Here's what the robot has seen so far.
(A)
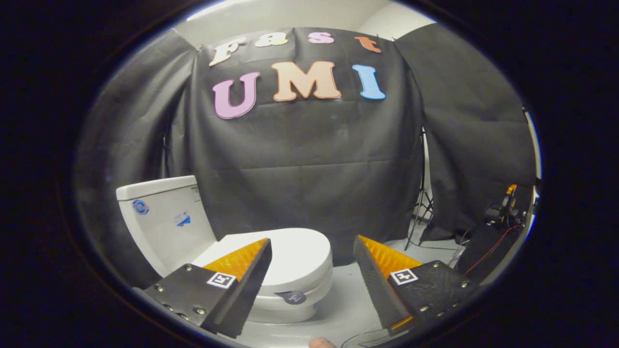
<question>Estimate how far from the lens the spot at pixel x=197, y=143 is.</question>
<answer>723 mm.</answer>
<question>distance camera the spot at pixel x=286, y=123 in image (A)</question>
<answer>771 mm.</answer>
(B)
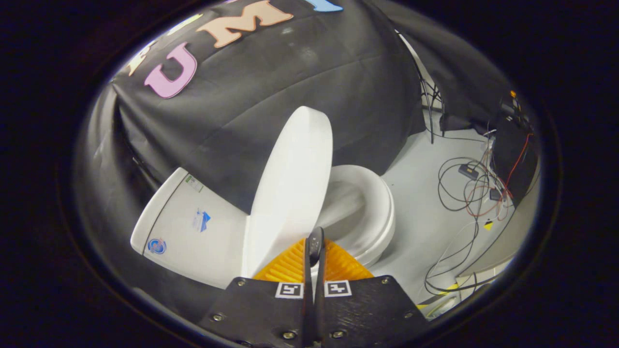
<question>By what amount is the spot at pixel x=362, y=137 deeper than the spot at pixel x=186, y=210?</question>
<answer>400 mm.</answer>
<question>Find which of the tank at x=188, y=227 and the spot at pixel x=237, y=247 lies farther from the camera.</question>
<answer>The spot at pixel x=237, y=247.</answer>
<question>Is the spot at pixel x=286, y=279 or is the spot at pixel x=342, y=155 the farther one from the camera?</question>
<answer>The spot at pixel x=342, y=155.</answer>
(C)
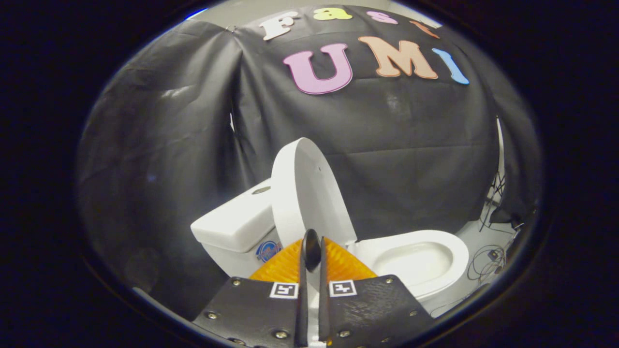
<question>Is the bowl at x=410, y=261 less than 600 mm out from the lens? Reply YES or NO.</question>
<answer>YES.</answer>
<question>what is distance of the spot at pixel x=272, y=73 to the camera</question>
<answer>617 mm.</answer>
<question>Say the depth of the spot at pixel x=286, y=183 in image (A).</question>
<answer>805 mm.</answer>
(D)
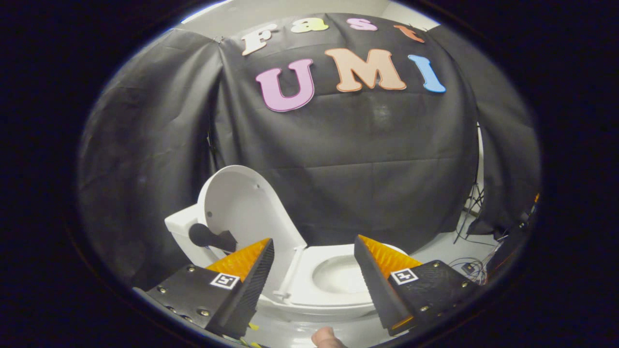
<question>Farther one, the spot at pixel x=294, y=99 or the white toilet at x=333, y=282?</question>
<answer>The spot at pixel x=294, y=99.</answer>
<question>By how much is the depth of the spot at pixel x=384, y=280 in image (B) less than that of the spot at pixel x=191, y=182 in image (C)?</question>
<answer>369 mm.</answer>
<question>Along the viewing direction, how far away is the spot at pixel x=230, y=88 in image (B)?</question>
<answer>483 mm.</answer>
